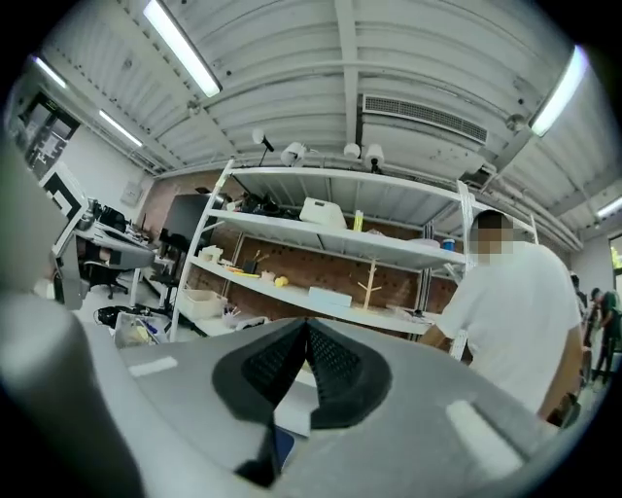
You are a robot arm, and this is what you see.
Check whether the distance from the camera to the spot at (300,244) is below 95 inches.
yes
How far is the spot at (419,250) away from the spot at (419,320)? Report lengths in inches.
14.7 inches
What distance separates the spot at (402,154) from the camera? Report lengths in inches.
47.6 inches
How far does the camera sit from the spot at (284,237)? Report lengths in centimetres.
134.7 centimetres
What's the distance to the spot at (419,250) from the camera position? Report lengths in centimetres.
68.1 centimetres
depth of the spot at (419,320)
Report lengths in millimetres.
611 millimetres
